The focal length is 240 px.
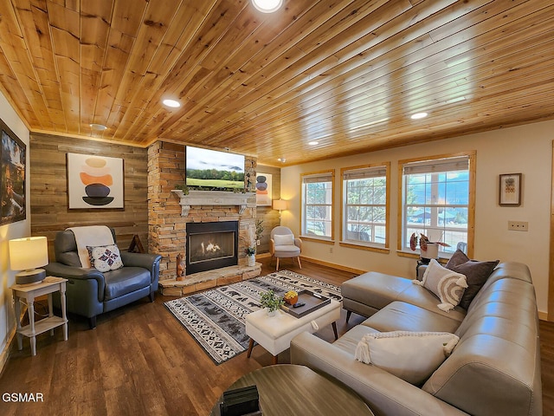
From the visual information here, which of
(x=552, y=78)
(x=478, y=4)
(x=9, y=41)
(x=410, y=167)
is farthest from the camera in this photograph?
(x=410, y=167)

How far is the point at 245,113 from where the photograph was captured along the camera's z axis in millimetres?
2760

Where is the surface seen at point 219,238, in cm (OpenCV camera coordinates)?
(-111, 59, 459)

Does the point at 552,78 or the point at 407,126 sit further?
the point at 407,126

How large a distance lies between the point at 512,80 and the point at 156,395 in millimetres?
3747

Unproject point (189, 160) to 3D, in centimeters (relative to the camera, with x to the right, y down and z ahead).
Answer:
(-145, -78, 392)

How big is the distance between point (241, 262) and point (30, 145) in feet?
12.1

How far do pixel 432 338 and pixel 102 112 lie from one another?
362 centimetres

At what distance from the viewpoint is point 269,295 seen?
2.15m

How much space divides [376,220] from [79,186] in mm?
5114

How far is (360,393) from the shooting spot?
1.10 m

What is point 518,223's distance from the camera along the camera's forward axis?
10.1ft

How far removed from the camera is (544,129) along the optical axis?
9.45ft

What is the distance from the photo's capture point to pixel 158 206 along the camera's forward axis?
386 centimetres

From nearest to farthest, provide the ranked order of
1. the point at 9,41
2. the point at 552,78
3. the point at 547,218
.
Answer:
1. the point at 9,41
2. the point at 552,78
3. the point at 547,218

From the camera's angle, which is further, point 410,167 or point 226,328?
point 410,167

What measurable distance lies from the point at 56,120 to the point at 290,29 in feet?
10.8

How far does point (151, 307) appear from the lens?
324cm

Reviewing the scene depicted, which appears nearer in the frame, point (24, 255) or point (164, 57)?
point (164, 57)

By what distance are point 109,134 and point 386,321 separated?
438 centimetres

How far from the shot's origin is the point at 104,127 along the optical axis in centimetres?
326

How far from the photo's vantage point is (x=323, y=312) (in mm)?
2244

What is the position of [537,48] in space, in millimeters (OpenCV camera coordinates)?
(1715, -1050, 1565)
